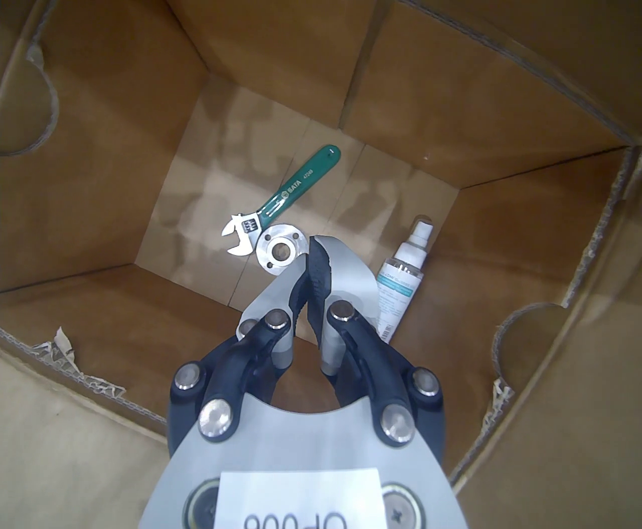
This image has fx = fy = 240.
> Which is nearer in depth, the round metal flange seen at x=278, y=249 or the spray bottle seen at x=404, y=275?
spray bottle
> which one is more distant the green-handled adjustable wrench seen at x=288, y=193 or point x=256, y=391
green-handled adjustable wrench seen at x=288, y=193
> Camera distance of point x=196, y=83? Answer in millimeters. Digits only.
224
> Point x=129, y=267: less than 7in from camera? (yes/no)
no
